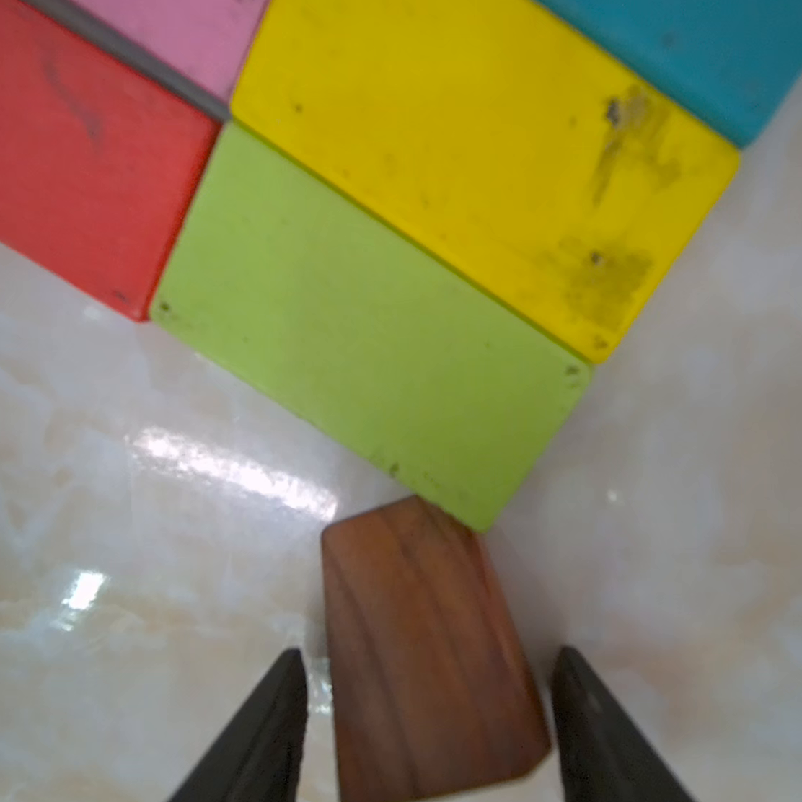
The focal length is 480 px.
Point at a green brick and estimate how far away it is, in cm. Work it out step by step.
Location: (296, 291)
Edge pixels: (187, 217), (538, 455)
Size in the image = √((538 - 187)² + (455 - 217)²) = 424 px
Actual size ≈ 6.0 cm
Distance from the camera = focal length · actual size / size in the image = 480 · 6.0 / 424 = 6.8 cm
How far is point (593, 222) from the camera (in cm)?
6.4
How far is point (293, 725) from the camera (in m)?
0.082
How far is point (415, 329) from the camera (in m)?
0.070
